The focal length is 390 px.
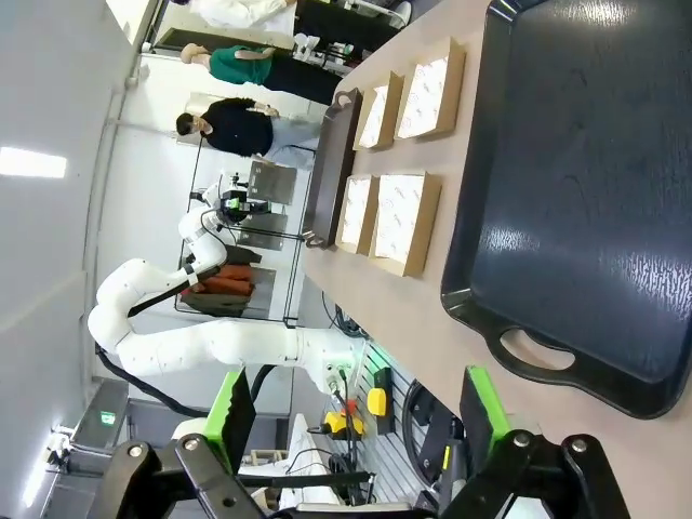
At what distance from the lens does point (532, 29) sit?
342 millimetres

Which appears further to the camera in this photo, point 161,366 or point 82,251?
point 82,251

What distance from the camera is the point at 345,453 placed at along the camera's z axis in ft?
3.13

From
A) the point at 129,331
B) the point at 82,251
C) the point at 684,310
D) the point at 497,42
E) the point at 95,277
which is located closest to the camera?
the point at 684,310

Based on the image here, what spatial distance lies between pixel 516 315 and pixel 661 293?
15.0cm

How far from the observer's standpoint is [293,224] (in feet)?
13.55

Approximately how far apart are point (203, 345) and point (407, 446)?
1.776 ft

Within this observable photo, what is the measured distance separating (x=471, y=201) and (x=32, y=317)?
3077mm

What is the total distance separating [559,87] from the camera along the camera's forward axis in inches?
12.08

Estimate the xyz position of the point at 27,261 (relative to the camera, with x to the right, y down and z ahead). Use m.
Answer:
(-2.207, -0.054, 2.071)

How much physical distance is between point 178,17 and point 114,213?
7.413ft

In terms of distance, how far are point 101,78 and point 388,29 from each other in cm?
242.6

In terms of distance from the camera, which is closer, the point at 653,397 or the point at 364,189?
the point at 653,397

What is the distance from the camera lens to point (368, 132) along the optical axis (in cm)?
74.6

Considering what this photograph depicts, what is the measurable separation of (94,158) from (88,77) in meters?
0.84

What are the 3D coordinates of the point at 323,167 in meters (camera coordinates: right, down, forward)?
(-0.064, -0.280, 1.055)

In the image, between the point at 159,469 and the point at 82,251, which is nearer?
the point at 159,469

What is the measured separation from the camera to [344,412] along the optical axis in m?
0.96

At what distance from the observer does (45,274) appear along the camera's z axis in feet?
7.84

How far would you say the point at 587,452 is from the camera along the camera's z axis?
84mm

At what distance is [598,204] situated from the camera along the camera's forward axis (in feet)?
0.86

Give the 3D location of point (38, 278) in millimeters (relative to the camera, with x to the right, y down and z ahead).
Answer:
(-2287, 70, 2271)

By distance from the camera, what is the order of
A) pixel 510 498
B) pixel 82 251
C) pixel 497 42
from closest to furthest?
pixel 510 498 < pixel 497 42 < pixel 82 251
